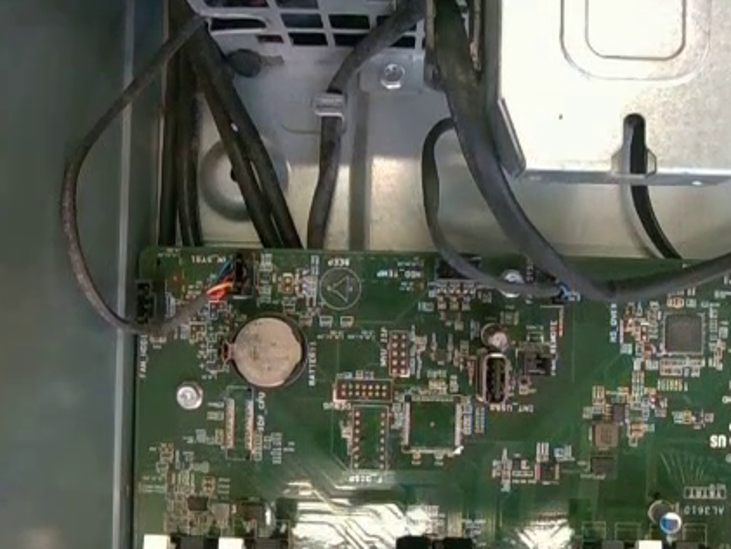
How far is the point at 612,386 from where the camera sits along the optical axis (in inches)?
7.87

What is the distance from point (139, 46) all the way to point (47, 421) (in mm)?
110

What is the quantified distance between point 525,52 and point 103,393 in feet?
0.464

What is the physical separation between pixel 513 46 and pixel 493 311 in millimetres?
95

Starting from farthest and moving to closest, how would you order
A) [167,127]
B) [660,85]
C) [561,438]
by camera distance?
[167,127] > [561,438] > [660,85]

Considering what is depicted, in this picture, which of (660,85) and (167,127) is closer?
(660,85)

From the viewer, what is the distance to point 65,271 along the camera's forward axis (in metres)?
0.169

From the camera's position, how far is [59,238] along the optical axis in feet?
0.546

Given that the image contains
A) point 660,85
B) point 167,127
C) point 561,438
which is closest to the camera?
point 660,85

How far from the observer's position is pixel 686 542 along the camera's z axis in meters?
0.179

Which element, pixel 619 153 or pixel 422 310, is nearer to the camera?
pixel 619 153

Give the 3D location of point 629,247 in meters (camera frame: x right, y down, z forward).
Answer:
(0.083, -0.008, 0.214)

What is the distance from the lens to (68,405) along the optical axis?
0.563 ft

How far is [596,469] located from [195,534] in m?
0.120

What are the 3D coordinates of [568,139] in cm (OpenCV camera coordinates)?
(3.6, -2.4, 12.2)

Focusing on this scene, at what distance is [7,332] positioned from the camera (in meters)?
0.144

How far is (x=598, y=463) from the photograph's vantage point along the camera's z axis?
19.8cm

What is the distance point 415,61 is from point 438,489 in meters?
0.131

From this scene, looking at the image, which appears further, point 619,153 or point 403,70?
point 403,70

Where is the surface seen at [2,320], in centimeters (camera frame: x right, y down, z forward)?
(-7.4, 0.9, 14.2)

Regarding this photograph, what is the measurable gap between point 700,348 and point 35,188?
7.17 inches

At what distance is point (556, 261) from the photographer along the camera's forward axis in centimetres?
15.9

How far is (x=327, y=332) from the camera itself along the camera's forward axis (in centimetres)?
20.5
